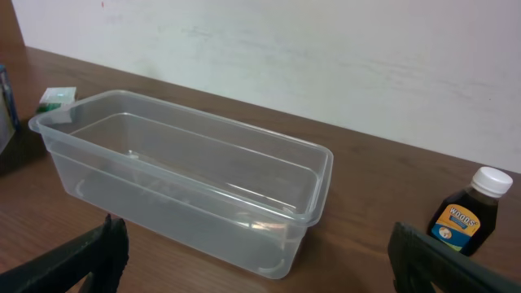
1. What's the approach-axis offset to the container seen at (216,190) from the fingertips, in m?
0.118
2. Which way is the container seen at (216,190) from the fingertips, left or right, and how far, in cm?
left 3.7
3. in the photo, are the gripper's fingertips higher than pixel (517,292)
yes
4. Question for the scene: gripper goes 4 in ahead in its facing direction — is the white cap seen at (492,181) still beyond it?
yes
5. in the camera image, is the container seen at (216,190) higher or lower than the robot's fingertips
higher
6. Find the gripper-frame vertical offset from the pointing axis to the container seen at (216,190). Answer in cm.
down 5.8
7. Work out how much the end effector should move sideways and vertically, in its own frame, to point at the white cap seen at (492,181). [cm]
right 23.8, then down 7.4
